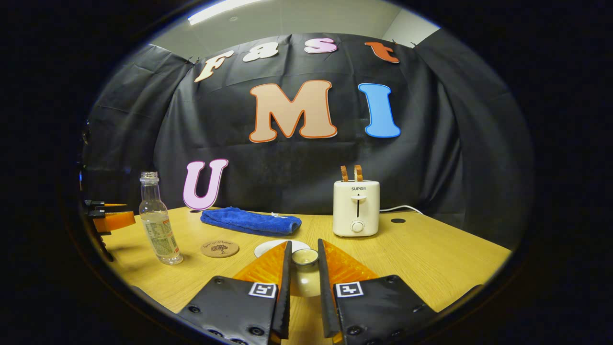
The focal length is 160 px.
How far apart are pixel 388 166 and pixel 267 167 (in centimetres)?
57.6

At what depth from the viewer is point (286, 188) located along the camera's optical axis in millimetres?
730

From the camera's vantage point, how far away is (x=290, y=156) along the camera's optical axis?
2.295 ft

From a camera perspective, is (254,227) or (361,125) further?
(361,125)

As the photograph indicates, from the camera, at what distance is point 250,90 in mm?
674

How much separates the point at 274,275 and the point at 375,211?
385 millimetres

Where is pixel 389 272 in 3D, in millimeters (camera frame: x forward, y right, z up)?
(202, 153, -204)

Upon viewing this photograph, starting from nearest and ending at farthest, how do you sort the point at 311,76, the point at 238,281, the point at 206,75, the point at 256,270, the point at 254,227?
the point at 238,281
the point at 256,270
the point at 254,227
the point at 311,76
the point at 206,75

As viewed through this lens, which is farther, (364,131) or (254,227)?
(364,131)

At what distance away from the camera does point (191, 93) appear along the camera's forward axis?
2.418 ft

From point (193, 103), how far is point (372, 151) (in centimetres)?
119.6

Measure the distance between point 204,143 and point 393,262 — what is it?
102.7cm

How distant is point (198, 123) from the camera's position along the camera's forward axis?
29.09 inches

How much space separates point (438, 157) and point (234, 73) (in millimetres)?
1324

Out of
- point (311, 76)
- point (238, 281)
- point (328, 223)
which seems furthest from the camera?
point (311, 76)

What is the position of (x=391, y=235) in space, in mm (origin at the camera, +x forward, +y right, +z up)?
(388, 258, -205)

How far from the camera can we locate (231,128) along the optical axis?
716mm

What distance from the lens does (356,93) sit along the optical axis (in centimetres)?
64.8

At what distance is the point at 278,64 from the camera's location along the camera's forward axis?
66.9cm

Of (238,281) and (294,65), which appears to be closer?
(238,281)

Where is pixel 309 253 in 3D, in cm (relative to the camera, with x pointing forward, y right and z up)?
(12.6, 0.2, -8.1)

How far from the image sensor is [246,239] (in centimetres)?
39.1

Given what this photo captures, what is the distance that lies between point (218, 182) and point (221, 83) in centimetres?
73.1
